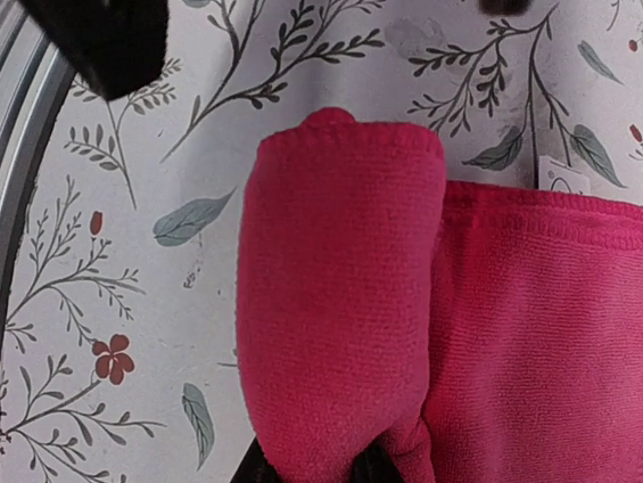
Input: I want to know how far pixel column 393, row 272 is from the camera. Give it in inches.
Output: 2.7 in
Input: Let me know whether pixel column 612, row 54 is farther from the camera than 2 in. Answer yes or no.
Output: Yes
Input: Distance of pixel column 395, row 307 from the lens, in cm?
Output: 6.9 cm
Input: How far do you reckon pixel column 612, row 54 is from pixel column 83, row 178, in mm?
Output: 229 mm
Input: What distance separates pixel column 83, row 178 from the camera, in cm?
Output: 12.6 cm
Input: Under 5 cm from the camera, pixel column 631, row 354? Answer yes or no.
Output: No
